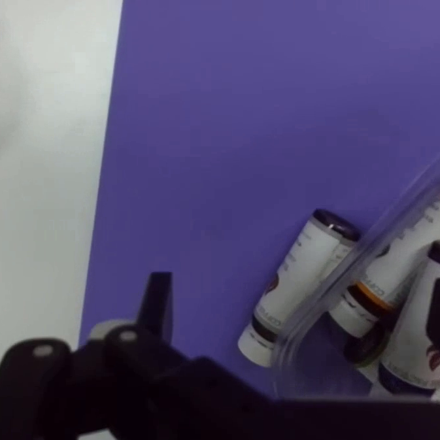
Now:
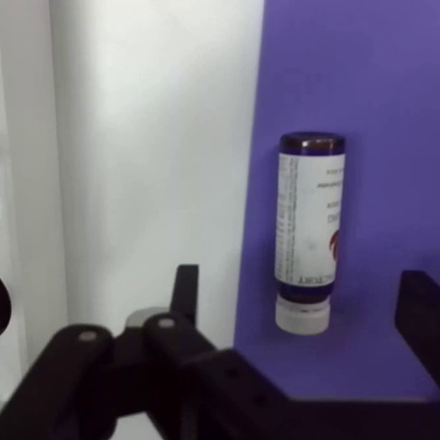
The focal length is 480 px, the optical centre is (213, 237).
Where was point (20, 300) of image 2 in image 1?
out of view
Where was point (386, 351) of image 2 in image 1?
[222, 249]
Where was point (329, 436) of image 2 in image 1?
on the gripper
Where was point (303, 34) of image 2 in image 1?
out of view
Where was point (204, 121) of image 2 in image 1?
[83, 24]
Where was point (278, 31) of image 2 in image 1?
out of view
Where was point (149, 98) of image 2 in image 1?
out of view
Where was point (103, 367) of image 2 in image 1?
on the gripper
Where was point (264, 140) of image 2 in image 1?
[130, 46]
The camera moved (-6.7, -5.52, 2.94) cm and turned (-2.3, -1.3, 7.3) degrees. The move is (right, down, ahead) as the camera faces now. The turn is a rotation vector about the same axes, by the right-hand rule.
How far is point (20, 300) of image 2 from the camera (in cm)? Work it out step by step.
Match in image 1: out of view, so can't triangulate
Depth by eye ≈ 19.3 cm
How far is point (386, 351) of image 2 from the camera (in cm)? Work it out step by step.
Match in image 1: (222, 249)
Lens distortion: small
Without the rotation = (222, 249) rotated by (2.3, 1.3, -7.3) degrees = (233, 228)
Disparity in x = 233 - 386 = -153 px
Pixels from centre = 233 - 213 = 20 px
Depth = (focal length × move right - pixels from centre × move ahead) / disparity = (480 × (-6.7) - 20 × 2.94) / (-153) = (-3216 - 58.8) / (-153) = -3274.8 / (-153) = 21.4 cm
